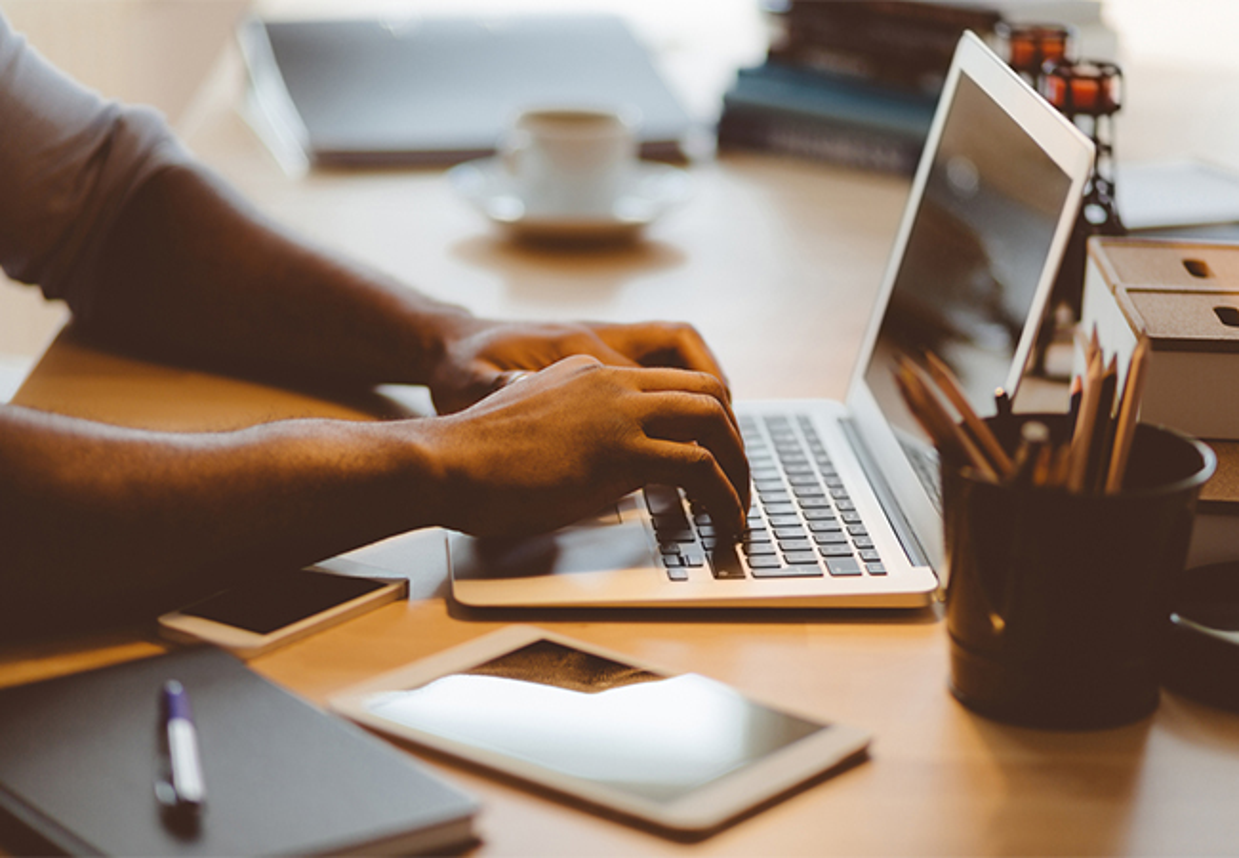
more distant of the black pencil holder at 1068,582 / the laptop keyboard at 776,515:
laptop keyboard
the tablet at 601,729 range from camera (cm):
79.4
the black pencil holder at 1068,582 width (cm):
9.3
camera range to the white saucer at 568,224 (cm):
147.3
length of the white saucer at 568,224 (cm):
17.1
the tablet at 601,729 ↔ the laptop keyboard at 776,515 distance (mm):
206
